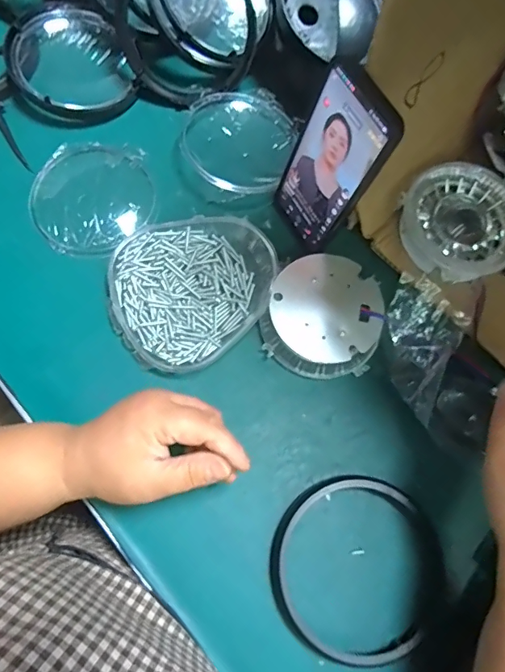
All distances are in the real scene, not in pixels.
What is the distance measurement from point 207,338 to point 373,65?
24.4 centimetres

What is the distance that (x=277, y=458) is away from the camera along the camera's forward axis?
399 mm

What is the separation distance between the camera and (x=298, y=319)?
15.61 inches

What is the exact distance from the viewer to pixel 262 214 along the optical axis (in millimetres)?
458

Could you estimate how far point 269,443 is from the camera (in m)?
0.402

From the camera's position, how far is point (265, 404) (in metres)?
0.411

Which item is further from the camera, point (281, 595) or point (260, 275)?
point (260, 275)

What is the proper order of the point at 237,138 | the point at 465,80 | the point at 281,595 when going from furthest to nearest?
the point at 237,138
the point at 465,80
the point at 281,595

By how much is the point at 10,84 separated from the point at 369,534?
56.0 cm

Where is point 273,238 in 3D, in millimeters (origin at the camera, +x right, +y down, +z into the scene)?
(21, -98, 459)

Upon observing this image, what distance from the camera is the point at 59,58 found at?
50.7 centimetres

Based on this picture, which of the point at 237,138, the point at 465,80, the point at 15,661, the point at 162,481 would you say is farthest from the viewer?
the point at 237,138

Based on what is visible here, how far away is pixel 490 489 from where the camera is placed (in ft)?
0.958

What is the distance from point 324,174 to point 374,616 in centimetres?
36.0

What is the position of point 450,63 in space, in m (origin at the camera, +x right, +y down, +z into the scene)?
(0.161, -0.221, 0.373)

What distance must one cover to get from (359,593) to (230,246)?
318mm

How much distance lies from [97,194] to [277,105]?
0.686 ft

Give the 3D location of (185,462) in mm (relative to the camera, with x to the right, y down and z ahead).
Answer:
(-46, 87, 317)

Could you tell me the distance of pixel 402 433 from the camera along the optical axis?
0.408m

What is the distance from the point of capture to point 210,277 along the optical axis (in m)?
0.429

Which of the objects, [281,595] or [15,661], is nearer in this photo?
[15,661]
